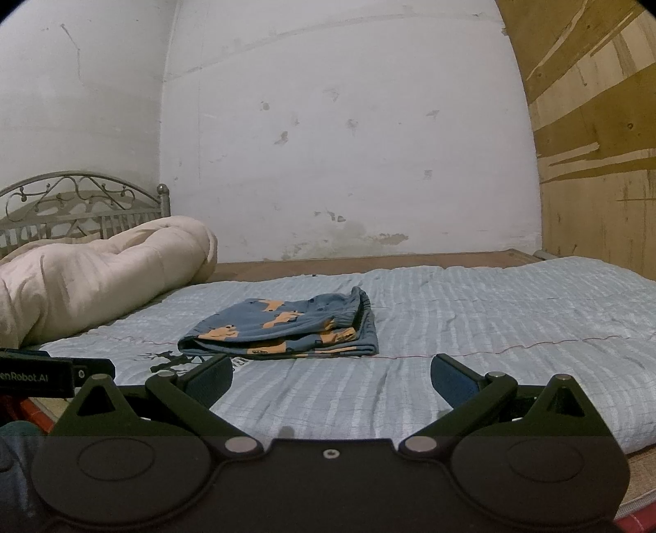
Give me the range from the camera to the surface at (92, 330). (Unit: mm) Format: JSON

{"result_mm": 463}

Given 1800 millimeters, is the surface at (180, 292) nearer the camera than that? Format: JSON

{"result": true}

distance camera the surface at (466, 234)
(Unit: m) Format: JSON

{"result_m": 1.40}

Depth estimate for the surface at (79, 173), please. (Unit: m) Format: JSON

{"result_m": 1.13}

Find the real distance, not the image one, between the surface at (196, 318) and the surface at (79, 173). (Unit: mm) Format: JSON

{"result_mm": 1402}

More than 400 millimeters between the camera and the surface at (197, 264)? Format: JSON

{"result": true}

